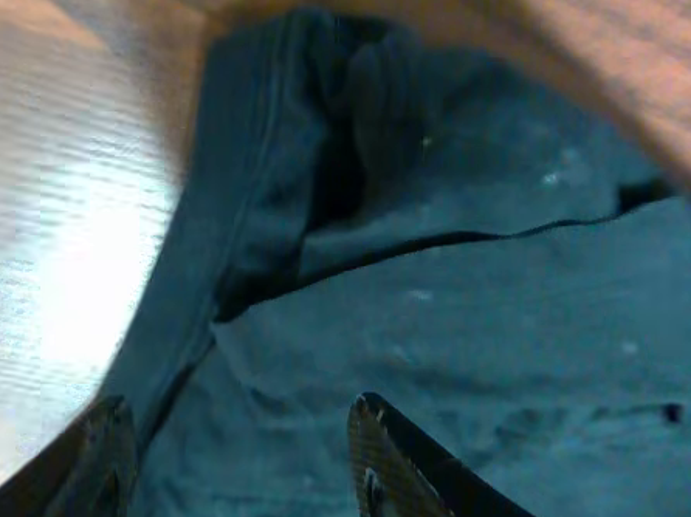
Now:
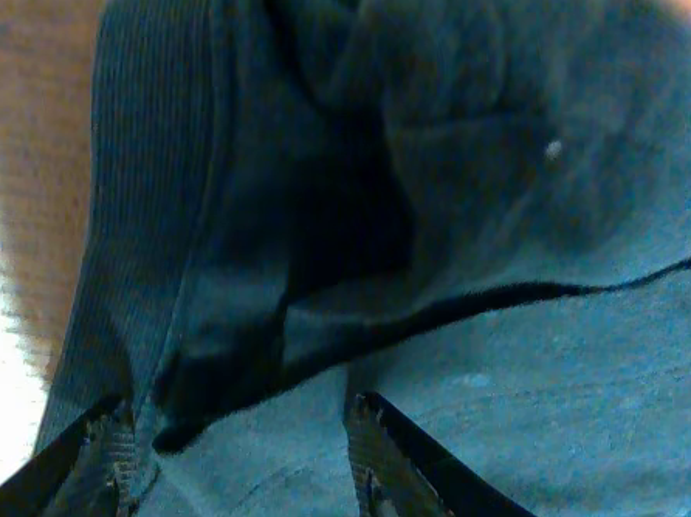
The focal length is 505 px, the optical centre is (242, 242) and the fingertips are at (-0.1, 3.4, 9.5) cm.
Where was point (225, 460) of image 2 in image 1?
[257, 334]
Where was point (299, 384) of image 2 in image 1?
[308, 286]
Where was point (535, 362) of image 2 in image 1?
[464, 286]
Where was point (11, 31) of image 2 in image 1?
[147, 54]
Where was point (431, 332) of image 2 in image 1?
[395, 258]
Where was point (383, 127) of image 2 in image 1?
[354, 129]
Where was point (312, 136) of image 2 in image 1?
[323, 128]
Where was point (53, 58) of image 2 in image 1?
[170, 70]
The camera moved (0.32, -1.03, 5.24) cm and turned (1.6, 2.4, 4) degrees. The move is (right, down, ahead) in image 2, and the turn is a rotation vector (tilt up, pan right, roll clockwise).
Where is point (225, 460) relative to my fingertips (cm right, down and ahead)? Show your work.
In image 1: (257, 334)
Lens distortion: small
Corrected for the turn = (257, 334) rotated by (-1.6, -2.4, -4) degrees = (243, 348)
Disparity in y = 348 - 460 = -112 px
Pixels from centre = 348 - 242 = 106 px
Depth = (focal length * move down - pixels from centre * move ahead) / disparity = (505 * (-1.03) - 106 * 5.24) / (-112) = (-520.15 - 555.44) / (-112) = -1075.59 / (-112) = 9.6 cm
Right of the camera = (x - centre x) * depth / focal length = (225 - 242) * 9.6 / 505 = -0.3 cm
Down from the camera = (y - centre y) * depth / focal length = (460 - 242) * 9.6 / 505 = 4.1 cm
Offset = (right, down, depth) - fingertips = (-0.3, 4.1, 9.6) - (-0.1, 3.4, 9.5) = (-0.2, 0.7, 0.1) cm
Between the fingers? yes
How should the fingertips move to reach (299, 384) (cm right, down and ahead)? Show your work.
In image 1: (308, 286)
Lens distortion: small
Corrected for the turn = (308, 286) rotated by (-1.6, -2.4, -4) degrees = (290, 296)
Disparity in y = 296 - 384 = -88 px
Pixels from centre = 296 - 242 = 54 px
Depth = (focal length * move down - pixels from centre * move ahead) / disparity = (505 * (-1.03) - 54 * 5.24) / (-88) = (-520.15 - 282.96) / (-88) = -803.11 / (-88) = 9.1 cm
Right of the camera = (x - centre x) * depth / focal length = (299 - 242) * 9.1 / 505 = 1.0 cm
Down from the camera = (y - centre y) * depth / focal length = (384 - 242) * 9.1 / 505 = 2.6 cm
Offset = (right, down, depth) - fingertips = (1.0, 2.6, 9.1) - (-0.1, 3.4, 9.5) = (1.1, -0.8, -0.4) cm
Between the fingers? yes
